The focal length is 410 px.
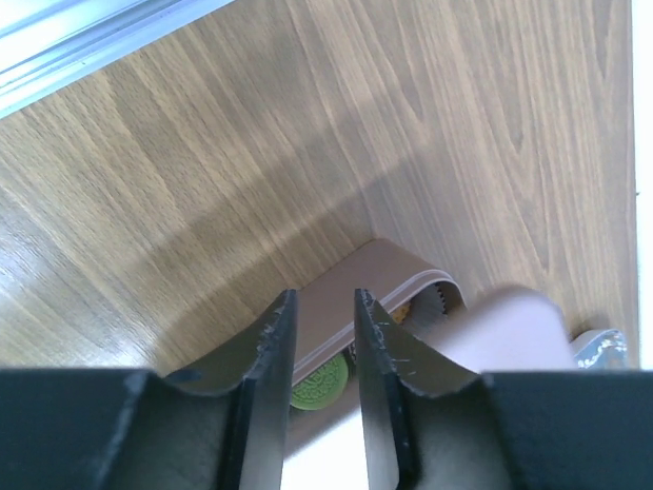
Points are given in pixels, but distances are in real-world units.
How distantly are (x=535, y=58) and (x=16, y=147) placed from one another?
0.30 metres

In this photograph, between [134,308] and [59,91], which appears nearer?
[59,91]

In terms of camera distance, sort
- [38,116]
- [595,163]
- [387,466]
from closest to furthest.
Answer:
[387,466] → [38,116] → [595,163]

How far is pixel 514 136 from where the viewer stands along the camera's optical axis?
0.942 ft

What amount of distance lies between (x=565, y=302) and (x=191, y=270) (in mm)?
344

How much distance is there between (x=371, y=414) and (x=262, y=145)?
0.16 metres

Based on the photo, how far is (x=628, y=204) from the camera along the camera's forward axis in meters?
0.38

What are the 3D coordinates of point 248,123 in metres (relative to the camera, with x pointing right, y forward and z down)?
(-0.039, 0.205, -0.060)

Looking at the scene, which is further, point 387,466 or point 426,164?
point 426,164

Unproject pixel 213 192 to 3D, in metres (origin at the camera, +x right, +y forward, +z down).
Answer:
(-0.057, 0.209, -0.027)

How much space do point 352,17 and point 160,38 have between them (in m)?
0.10

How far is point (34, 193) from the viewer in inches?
6.93

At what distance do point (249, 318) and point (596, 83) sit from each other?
306 millimetres

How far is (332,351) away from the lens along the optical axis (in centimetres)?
20.3

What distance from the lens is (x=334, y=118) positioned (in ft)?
0.74

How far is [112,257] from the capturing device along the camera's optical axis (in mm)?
198

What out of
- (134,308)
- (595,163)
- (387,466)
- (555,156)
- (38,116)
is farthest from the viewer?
(595,163)

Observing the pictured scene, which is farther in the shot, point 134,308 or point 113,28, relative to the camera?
point 134,308

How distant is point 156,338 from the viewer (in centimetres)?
22.0

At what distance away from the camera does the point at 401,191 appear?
26.0 centimetres

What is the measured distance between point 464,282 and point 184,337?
0.20 m

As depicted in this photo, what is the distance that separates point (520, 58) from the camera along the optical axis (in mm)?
268

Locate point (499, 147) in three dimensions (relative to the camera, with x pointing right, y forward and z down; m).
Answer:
(0.120, 0.284, -0.068)
